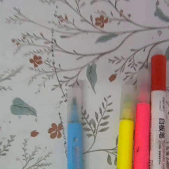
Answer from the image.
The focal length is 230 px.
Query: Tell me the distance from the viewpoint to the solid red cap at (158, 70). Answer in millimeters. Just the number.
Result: 245
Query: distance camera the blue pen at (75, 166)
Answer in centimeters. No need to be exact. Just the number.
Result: 23
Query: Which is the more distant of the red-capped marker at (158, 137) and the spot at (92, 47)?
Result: spot at (92, 47)
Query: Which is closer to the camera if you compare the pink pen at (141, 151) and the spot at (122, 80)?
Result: pink pen at (141, 151)
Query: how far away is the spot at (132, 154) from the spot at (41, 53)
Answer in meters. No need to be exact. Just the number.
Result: 0.15
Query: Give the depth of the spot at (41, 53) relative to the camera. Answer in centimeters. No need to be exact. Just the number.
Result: 28
